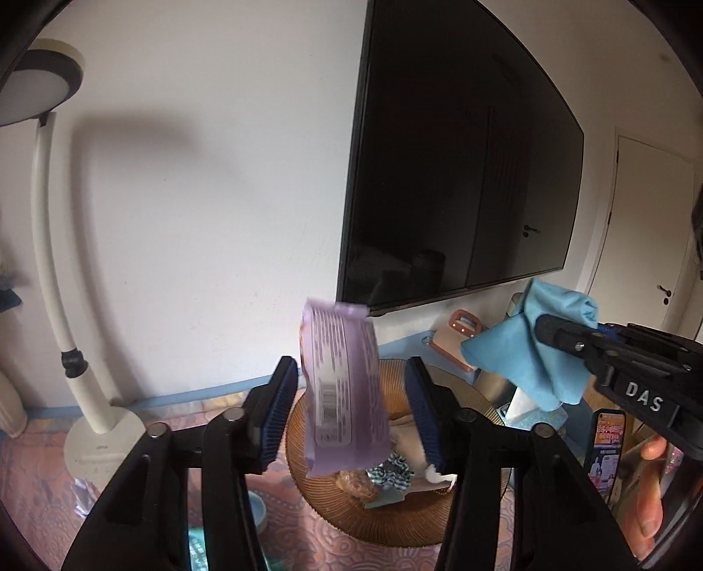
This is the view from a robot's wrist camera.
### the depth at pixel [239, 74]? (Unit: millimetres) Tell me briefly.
It's about 221 millimeters away.

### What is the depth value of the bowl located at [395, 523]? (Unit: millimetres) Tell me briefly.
Roughly 205 millimeters from the viewpoint.

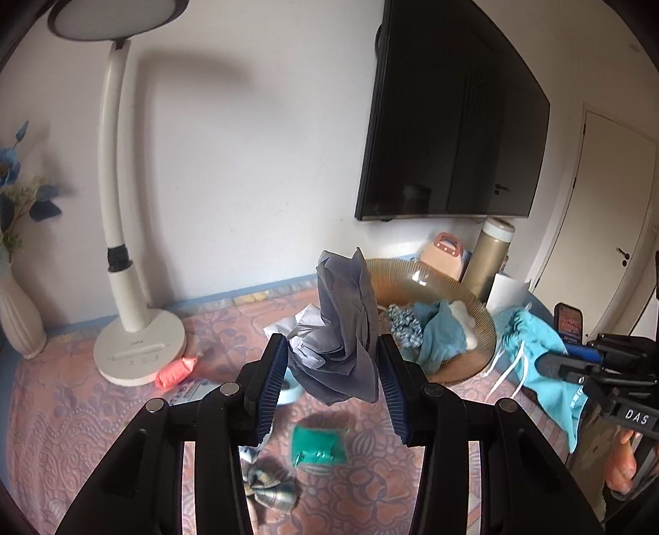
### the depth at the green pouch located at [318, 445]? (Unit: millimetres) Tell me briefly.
It's about 206 millimeters away.

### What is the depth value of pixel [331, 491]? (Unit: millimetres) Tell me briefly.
Roughly 182 millimeters from the viewpoint.

